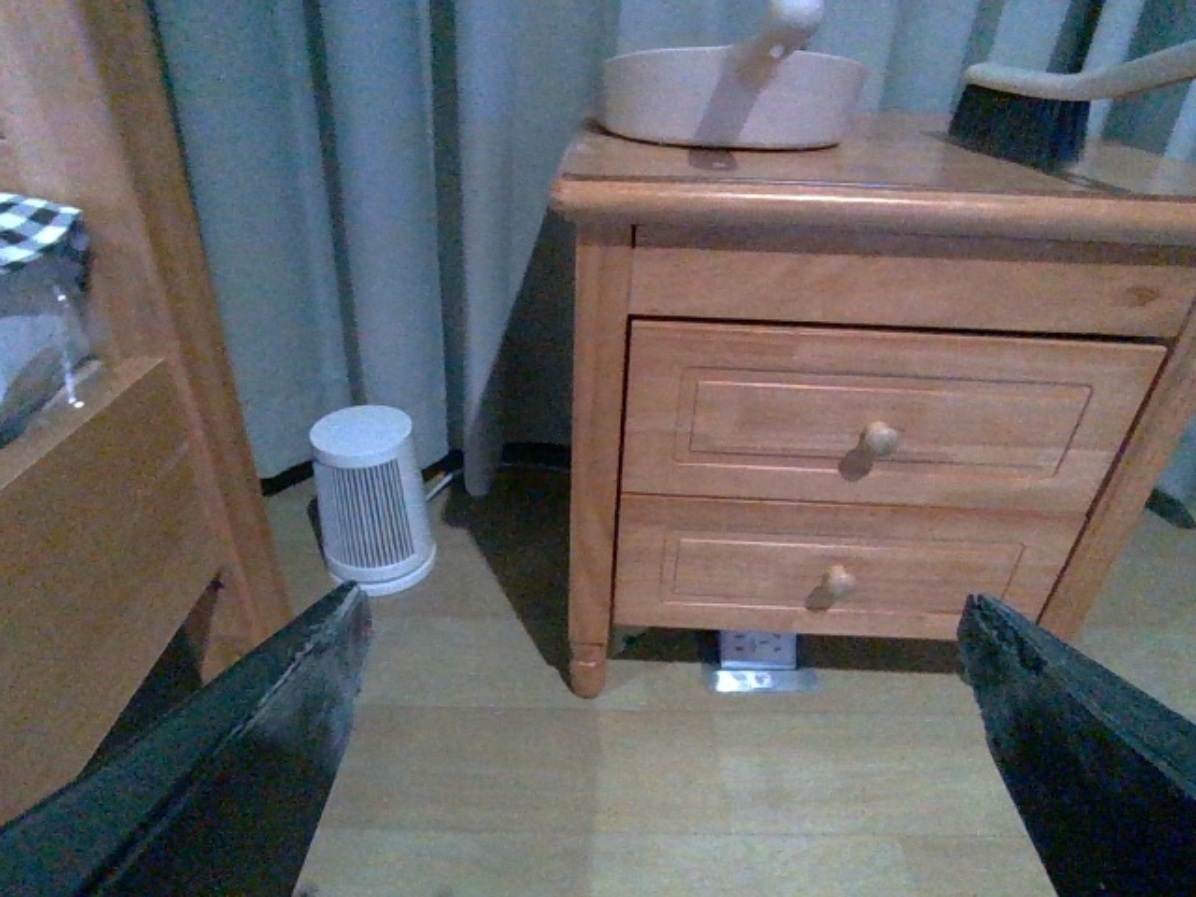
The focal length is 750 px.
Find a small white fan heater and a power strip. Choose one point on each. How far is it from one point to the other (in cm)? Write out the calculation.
Small white fan heater: at (370, 494), depth ≈ 82.5 cm
Power strip: at (757, 654), depth ≈ 76.6 cm
Gap across the image ≈ 44.6 cm
Depth gap = 82.5 - 76.6 = 5.9 cm
Straight-line distance = √(gap across the image² + depth gap²) = √(44.6² + 5.9²) = 45.0 cm
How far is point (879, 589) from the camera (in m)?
0.646
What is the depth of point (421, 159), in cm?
80.0
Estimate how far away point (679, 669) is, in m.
0.765
